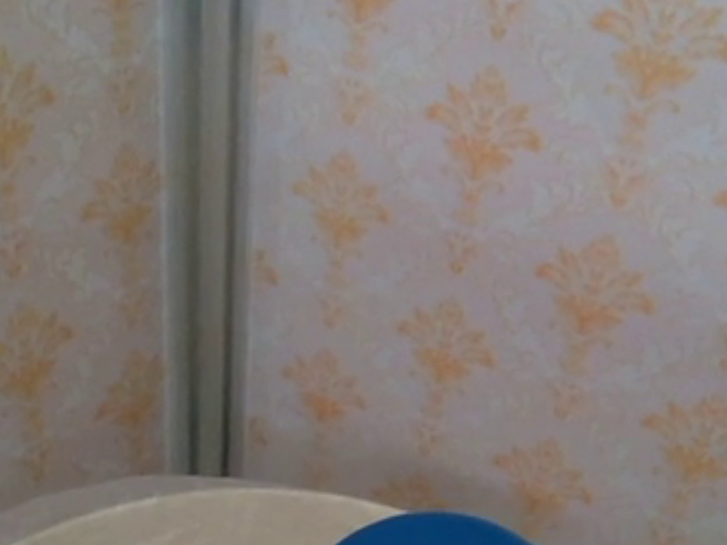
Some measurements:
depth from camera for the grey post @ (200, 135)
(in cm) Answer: 46.5 cm
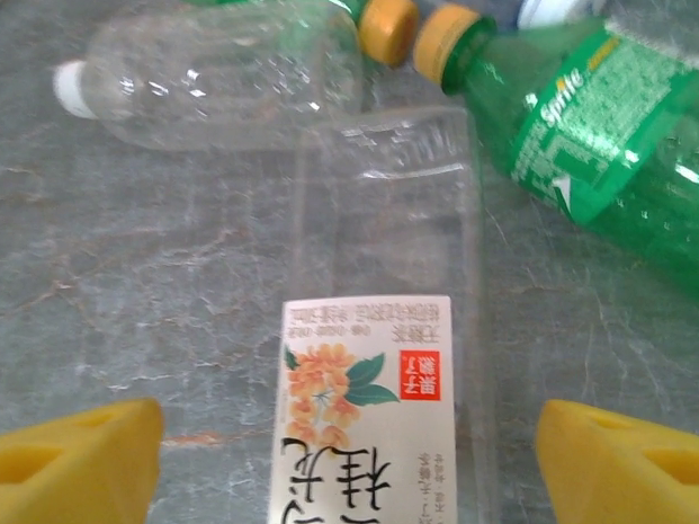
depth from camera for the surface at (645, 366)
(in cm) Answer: 15.5 cm
